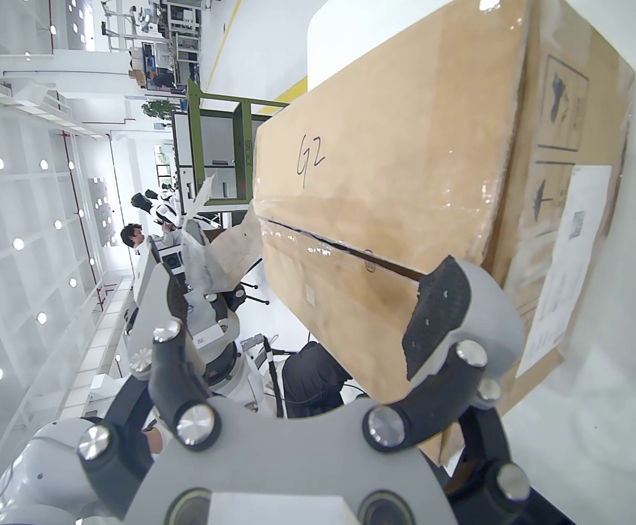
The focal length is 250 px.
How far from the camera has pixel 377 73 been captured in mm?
129

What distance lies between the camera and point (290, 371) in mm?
960

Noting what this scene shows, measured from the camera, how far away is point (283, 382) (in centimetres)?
96.5

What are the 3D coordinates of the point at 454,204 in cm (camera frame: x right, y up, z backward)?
(5.4, 2.3, -10.3)

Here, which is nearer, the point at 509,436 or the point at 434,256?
the point at 434,256

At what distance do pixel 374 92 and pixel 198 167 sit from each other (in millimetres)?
1552

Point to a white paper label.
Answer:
(569, 269)

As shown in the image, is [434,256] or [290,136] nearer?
[434,256]

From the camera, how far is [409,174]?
120mm

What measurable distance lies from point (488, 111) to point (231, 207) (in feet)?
5.775

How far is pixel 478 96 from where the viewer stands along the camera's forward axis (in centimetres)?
9.1

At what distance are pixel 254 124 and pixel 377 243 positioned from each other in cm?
200.2

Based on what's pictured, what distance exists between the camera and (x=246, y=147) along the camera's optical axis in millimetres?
1542

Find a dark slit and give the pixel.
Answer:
(343, 249)

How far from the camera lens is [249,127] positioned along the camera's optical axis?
1.512 m

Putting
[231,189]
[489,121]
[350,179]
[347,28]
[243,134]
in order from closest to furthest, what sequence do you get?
1. [489,121]
2. [350,179]
3. [347,28]
4. [243,134]
5. [231,189]

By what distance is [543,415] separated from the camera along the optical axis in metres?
0.239

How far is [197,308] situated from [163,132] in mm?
6998

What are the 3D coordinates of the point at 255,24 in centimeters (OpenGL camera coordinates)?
(-63.0, 238.9, -228.9)
